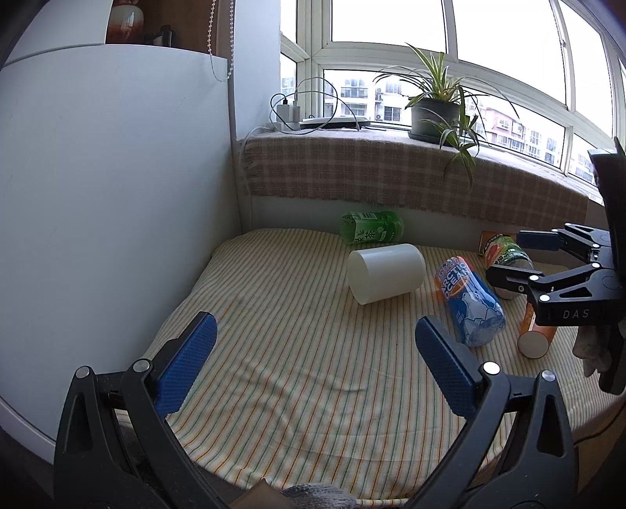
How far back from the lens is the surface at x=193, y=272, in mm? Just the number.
412
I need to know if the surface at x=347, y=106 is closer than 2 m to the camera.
Yes.
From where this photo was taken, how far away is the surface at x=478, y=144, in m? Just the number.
0.345
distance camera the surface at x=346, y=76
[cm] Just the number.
97.9
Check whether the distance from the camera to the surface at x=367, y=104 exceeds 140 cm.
No.
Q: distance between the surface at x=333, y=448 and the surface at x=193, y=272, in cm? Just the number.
37.5
